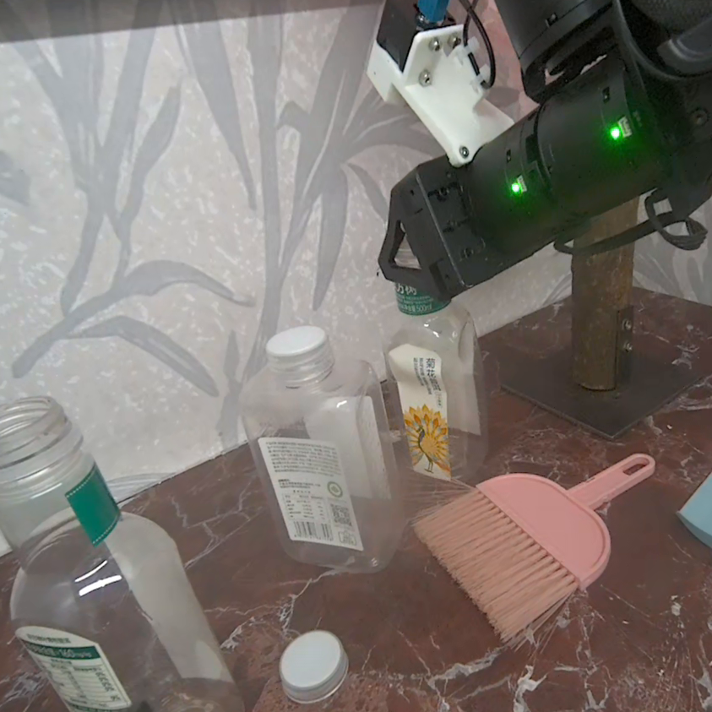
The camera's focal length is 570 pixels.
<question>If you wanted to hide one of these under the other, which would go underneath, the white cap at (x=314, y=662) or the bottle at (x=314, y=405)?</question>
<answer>the white cap</answer>
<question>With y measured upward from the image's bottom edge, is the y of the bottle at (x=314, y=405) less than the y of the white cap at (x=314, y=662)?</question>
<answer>no</answer>
